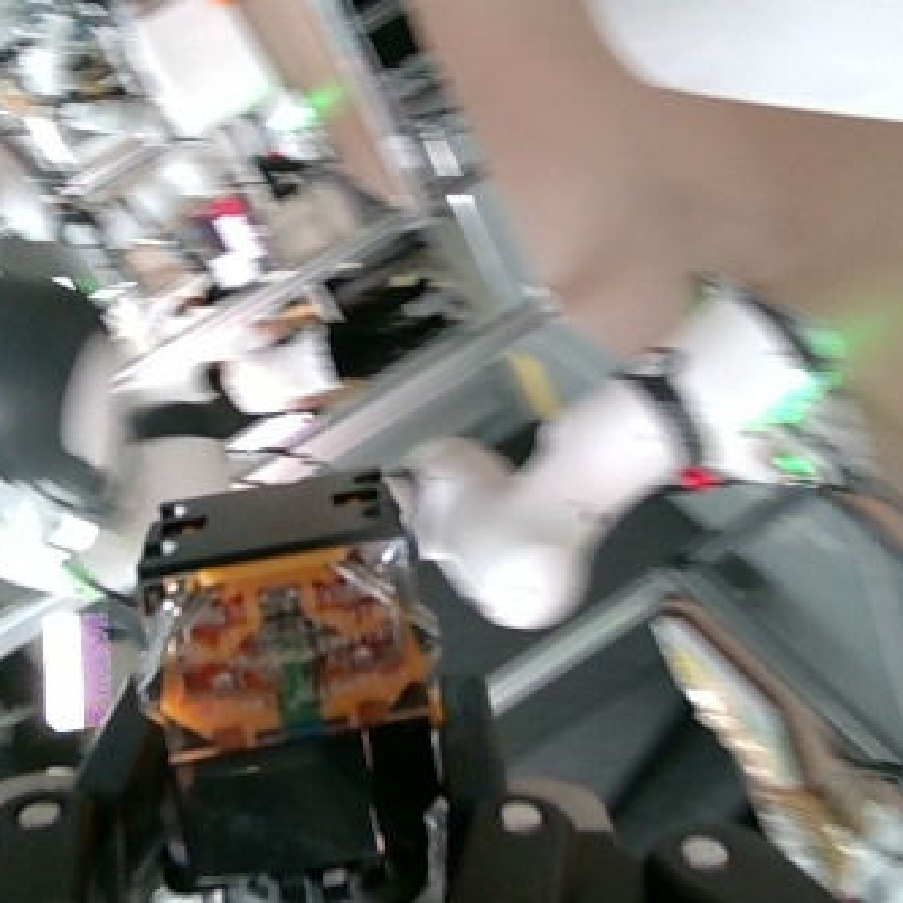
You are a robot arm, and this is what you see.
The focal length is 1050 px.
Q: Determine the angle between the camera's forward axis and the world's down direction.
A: 84°
